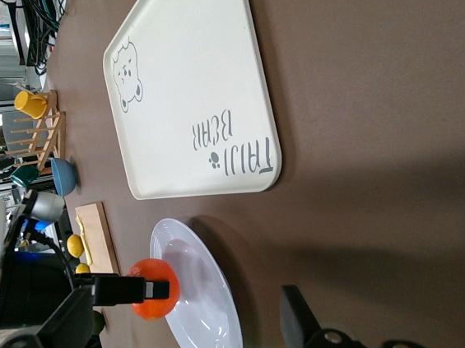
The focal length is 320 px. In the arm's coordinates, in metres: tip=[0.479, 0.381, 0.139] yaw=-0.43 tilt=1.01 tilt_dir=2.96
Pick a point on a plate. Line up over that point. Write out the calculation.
Plate: pixel (203, 322)
Going straight down, the gripper lands at: (348, 220)
Offset right in the image ~ -0.181 m
Offset up in the image ~ -0.228 m
Image right, in the arm's axes = (cos(yaw), sin(yaw)) = (cos(-0.43), sin(-0.43)) = (0.909, -0.417)
Image up, in the arm's axes = (-sin(yaw), cos(yaw)) = (0.417, 0.909)
Move = offset right * image right + offset up * image up = -0.181 * (0.909, -0.417) + (-0.228) * (0.417, 0.909) = (-0.260, -0.132) m
Goal = tip + move = (0.479, 0.381) + (-0.260, -0.132) = (0.219, 0.249) m
Length of the move = sqrt((-0.260)**2 + (-0.132)**2) = 0.292 m
Already lined up (within 0.02 m)? 0.292 >= 0.02, so no
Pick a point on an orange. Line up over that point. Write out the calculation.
Orange: pixel (151, 268)
Going straight down, the gripper lands at: (348, 220)
Offset right in the image ~ -0.210 m
Offset up in the image ~ -0.133 m
Image right, in the arm's axes = (cos(yaw), sin(yaw)) = (cos(-0.43), sin(-0.43)) = (0.909, -0.417)
Image up, in the arm's axes = (-sin(yaw), cos(yaw)) = (0.417, 0.909)
Move = offset right * image right + offset up * image up = -0.210 * (0.909, -0.417) + (-0.133) * (0.417, 0.909) = (-0.246, -0.033) m
Goal = tip + move = (0.479, 0.381) + (-0.246, -0.033) = (0.233, 0.348) m
Length of the move = sqrt((-0.246)**2 + (-0.033)**2) = 0.248 m
Already lined up (within 0.02 m)? 0.248 >= 0.02, so no
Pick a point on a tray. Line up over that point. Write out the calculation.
Tray: pixel (188, 95)
Going straight down, the gripper lands at: (348, 220)
Offset right in the image ~ -0.215 m
Offset up in the image ~ 0.078 m
Image right, in the arm's axes = (cos(yaw), sin(yaw)) = (cos(-0.43), sin(-0.43)) = (0.909, -0.417)
Image up, in the arm's axes = (-sin(yaw), cos(yaw)) = (0.417, 0.909)
Move = offset right * image right + offset up * image up = -0.215 * (0.909, -0.417) + 0.078 * (0.417, 0.909) = (-0.163, 0.161) m
Goal = tip + move = (0.479, 0.381) + (-0.163, 0.161) = (0.316, 0.542) m
Length of the move = sqrt((-0.163)**2 + 0.161**2) = 0.229 m
Already lined up (within 0.02 m)? 0.229 >= 0.02, so no
